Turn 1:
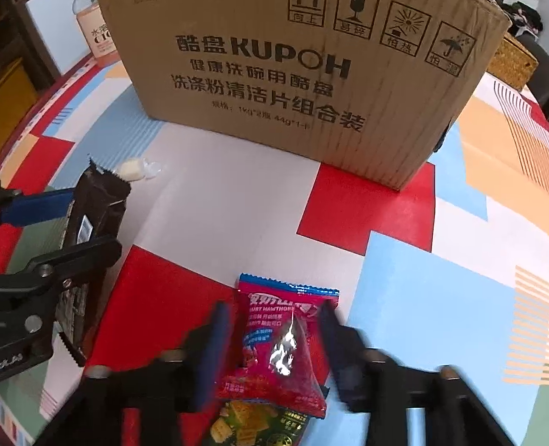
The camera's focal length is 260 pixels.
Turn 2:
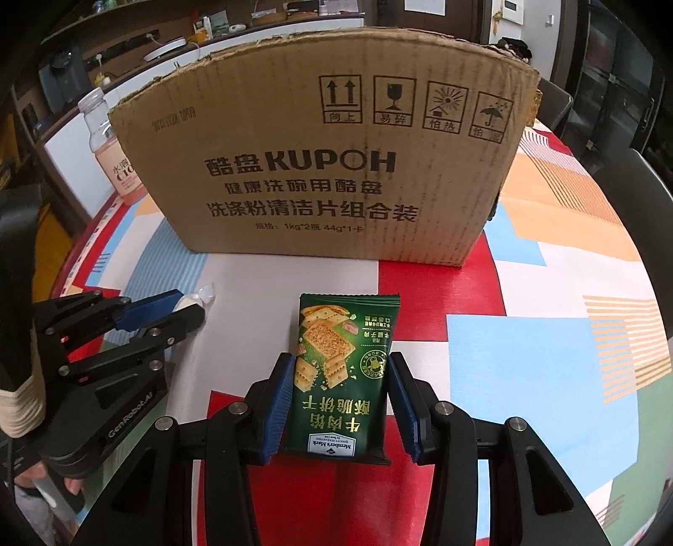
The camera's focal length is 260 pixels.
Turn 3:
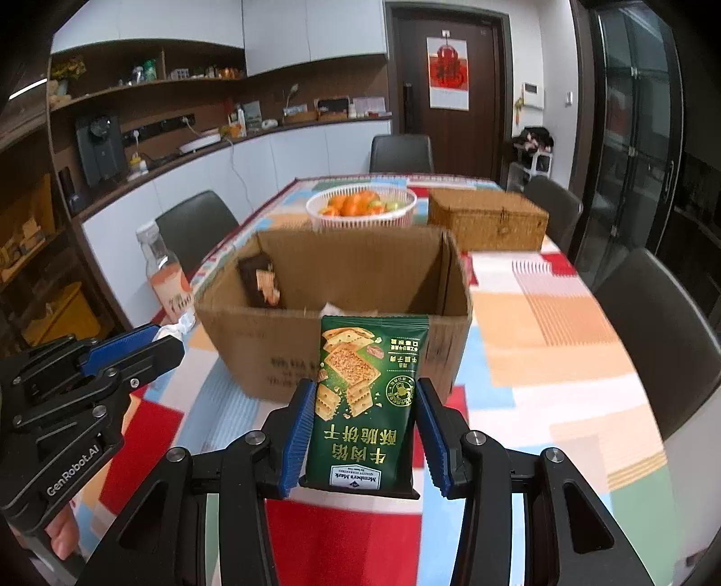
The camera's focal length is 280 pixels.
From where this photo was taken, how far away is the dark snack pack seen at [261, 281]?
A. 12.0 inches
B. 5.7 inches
A. 12.0 inches
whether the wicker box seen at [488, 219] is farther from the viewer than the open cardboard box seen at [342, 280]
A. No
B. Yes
B. Yes
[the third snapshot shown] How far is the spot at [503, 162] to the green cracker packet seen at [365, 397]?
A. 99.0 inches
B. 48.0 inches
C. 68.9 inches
A. 99.0 inches
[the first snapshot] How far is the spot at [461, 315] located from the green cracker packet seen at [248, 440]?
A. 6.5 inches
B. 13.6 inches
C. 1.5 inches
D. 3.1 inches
A. 6.5 inches
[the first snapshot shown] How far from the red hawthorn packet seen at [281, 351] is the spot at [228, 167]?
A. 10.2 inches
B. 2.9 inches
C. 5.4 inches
C. 5.4 inches
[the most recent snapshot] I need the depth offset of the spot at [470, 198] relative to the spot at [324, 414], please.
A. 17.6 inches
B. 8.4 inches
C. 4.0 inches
A. 17.6 inches
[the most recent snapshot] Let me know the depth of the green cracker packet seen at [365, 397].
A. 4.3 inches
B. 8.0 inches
A. 4.3 inches
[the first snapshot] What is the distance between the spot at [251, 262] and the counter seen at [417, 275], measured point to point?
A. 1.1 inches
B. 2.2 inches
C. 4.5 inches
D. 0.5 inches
C. 4.5 inches
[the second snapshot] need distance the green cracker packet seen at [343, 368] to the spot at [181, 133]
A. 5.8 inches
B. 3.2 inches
A. 5.8 inches
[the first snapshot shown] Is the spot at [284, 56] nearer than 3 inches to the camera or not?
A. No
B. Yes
A. No
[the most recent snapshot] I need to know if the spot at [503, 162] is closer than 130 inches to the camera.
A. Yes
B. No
A. Yes
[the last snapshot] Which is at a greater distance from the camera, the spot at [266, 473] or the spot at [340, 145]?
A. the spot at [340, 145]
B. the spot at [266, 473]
A. the spot at [340, 145]
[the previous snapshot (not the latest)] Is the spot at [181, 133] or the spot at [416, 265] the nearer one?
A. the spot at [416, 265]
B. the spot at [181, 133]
B. the spot at [181, 133]
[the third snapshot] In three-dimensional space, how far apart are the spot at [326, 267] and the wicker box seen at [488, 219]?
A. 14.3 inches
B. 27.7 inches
A. 14.3 inches
